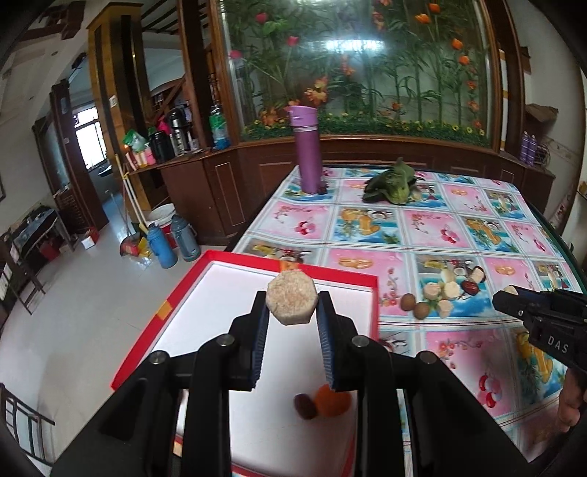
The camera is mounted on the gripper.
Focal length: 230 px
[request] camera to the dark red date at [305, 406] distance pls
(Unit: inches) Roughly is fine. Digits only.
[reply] 7
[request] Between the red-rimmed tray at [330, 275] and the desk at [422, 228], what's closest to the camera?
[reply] red-rimmed tray
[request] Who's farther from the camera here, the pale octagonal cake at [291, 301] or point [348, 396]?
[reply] point [348, 396]
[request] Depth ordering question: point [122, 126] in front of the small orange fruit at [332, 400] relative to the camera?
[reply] nope
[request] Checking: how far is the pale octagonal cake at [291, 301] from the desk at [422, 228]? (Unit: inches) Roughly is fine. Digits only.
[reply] 15
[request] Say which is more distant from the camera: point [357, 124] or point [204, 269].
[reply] point [357, 124]
